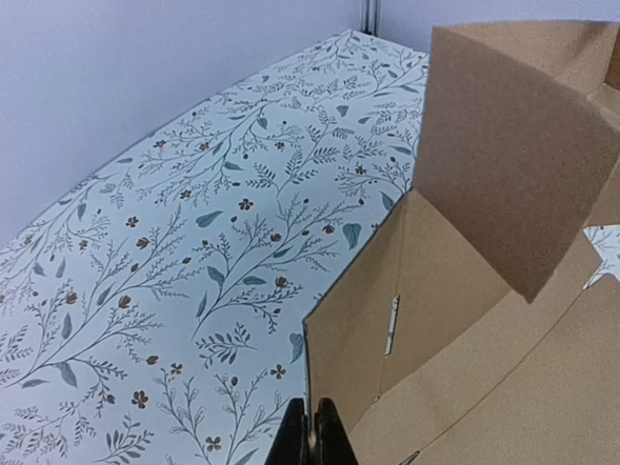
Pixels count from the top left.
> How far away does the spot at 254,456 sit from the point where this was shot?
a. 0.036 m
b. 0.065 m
b
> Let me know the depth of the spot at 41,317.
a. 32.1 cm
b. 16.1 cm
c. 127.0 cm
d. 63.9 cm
a
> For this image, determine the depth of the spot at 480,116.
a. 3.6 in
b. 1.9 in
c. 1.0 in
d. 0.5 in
a
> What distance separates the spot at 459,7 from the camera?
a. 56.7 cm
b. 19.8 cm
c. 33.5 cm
a
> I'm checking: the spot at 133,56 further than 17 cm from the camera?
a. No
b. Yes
b
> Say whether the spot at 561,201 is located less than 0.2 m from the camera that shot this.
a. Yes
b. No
a
